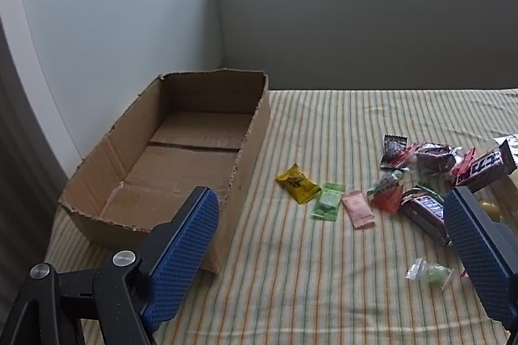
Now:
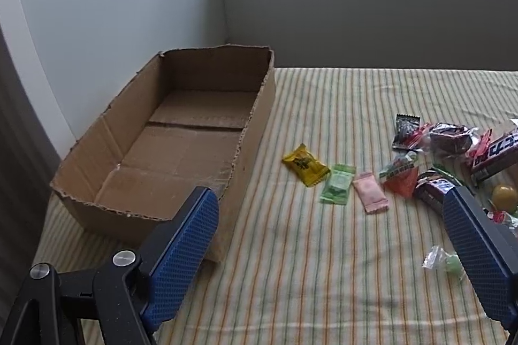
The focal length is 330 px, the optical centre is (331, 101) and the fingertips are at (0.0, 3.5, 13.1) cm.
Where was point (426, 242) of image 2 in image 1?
[410, 254]
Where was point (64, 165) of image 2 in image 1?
[71, 182]
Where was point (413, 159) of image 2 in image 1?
[399, 177]
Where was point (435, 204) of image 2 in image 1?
[419, 219]
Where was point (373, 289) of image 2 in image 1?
[360, 298]
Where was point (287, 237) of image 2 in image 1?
[280, 250]
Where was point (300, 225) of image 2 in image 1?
[292, 239]
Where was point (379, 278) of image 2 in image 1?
[365, 288]
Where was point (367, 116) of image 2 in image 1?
[356, 136]
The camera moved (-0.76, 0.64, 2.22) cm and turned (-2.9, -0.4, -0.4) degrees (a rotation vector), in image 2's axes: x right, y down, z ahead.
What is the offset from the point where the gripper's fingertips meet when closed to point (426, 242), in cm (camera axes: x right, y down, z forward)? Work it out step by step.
In image 1: (410, 254)
Lens distortion: too large to triangulate
Depth by eye ~ 24.6 cm
Right of the camera ~ 7.9 cm
Down from the camera ~ 11.6 cm
From the fingertips = (right, down, depth) - fingertips = (7.9, 11.6, 24.6) - (0.0, 3.5, 13.1) = (7.9, 8.1, 11.5) cm
Between the fingers? no
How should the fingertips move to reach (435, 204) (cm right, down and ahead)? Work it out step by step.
In image 1: (419, 219)
Lens distortion: noticeable, but triangulation still works here
Corrected for the turn = (419, 219) rotated by (2.9, 0.4, 0.4) degrees = (419, 201)
Parallax in x = 419 - 435 = -16 px
Pixels from centre = 419 - 331 = 88 px
Depth = (focal length * move right - pixels from centre * move ahead) / parallax = (330 * (-0.76) - 88 * 2.22) / (-16) = (-250.8 - 195.36) / (-16) = -446.16 / (-16) = 27.9 cm
Right of the camera ~ 9.5 cm
Down from the camera ~ 9.4 cm
From the fingertips = (right, down, depth) - fingertips = (9.5, 9.4, 27.9) - (0.0, 3.5, 13.1) = (9.5, 5.9, 14.8) cm
Between the fingers? no
